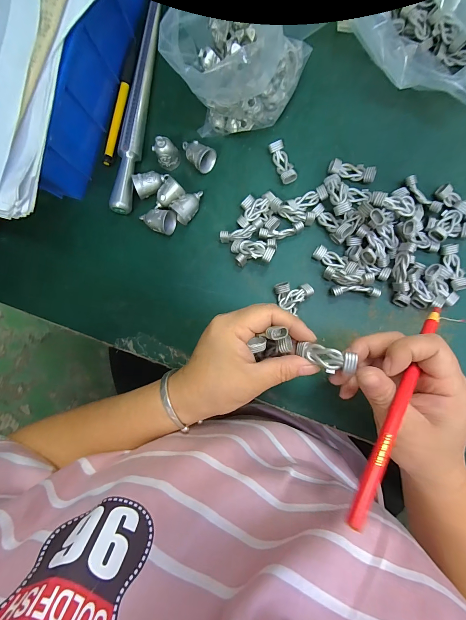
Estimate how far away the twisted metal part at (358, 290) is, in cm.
28.4
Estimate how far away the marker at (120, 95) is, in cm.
31.3
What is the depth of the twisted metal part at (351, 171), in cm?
29.2
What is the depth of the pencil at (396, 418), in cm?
19.1
